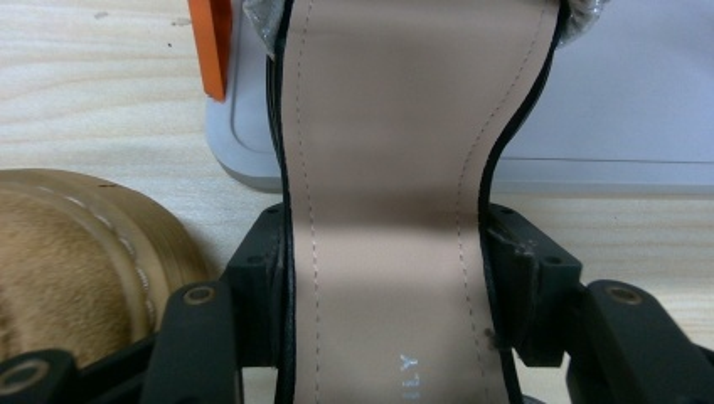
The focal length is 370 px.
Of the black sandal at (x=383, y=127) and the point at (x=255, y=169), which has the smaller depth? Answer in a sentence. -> Of the two, the black sandal at (x=383, y=127) and the point at (x=255, y=169), the one nearest the camera is the black sandal at (x=383, y=127).
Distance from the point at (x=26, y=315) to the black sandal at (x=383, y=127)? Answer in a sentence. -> The black sandal at (x=383, y=127) and the point at (x=26, y=315) are 83 millimetres apart.
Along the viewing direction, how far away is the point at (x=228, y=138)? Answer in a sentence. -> The distance between the camera and the point at (x=228, y=138) comes out to 132 millimetres.
